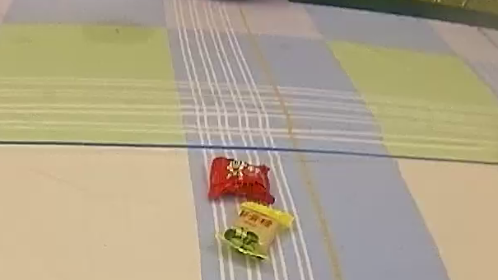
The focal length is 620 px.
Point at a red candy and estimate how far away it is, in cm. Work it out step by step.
Position in the image: (239, 179)
Edges: (210, 177), (268, 183)
Size in pixels = √((268 - 210)² + (183 - 177)²) = 58 px
True size ≈ 3.5 cm
Distance from the camera = focal length × true size / size in pixels = 620 × 3.5 / 58 = 37.4 cm
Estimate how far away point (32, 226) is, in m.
0.34
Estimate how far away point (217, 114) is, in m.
0.43
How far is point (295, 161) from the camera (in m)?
0.41
